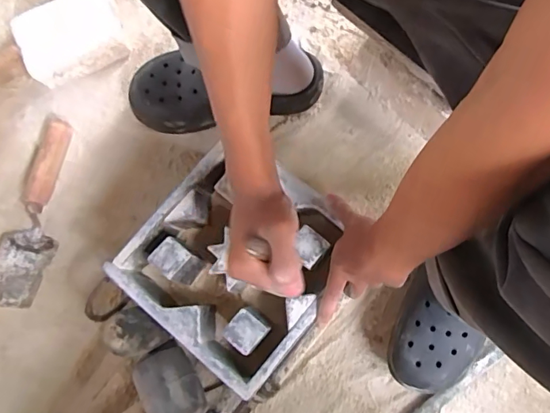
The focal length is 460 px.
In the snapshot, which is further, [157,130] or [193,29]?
[157,130]

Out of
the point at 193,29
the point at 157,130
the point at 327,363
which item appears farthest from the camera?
the point at 157,130

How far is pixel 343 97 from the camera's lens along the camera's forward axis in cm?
70.6

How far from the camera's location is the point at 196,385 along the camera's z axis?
0.614 m

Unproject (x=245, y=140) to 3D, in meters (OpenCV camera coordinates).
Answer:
(-0.021, -0.055, 0.397)

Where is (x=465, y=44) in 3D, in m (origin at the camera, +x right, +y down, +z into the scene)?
(0.136, -0.115, 0.309)

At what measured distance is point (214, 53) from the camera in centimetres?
37.6

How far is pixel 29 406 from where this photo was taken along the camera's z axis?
0.699 m

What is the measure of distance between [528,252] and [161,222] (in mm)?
448

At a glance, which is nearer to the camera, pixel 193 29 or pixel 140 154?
pixel 193 29

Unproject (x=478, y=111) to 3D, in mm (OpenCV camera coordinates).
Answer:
(97, -45, 205)

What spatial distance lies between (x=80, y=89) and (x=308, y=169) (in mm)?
372

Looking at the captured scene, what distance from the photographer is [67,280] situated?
2.383 ft

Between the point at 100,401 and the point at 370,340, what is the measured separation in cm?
37.4

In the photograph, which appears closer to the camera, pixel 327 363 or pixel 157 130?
pixel 327 363

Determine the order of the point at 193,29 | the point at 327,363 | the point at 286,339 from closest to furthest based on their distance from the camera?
the point at 193,29 < the point at 286,339 < the point at 327,363

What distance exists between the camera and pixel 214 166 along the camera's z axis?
586 millimetres

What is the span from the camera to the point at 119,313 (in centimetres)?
60.7

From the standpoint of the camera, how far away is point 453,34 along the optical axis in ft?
1.061

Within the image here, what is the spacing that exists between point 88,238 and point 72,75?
0.245m

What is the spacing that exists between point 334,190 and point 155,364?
328 mm

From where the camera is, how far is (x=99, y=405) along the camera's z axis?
2.211 feet

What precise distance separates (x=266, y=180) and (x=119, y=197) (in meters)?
0.397
